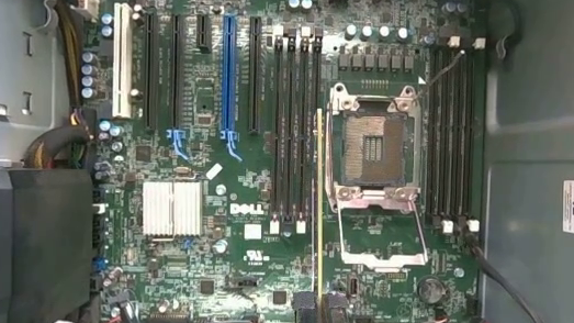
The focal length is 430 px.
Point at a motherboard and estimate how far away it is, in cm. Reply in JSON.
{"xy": [290, 108], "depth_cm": 34.5}
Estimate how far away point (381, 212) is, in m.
0.353
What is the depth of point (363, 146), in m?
0.348
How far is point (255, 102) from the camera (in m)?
0.344
